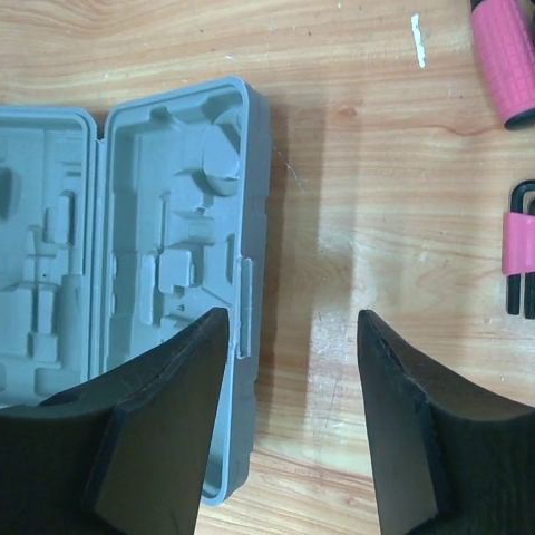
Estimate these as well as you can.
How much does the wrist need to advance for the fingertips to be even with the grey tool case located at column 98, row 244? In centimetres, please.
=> 10 centimetres
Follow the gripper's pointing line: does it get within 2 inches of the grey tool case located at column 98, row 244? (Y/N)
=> N
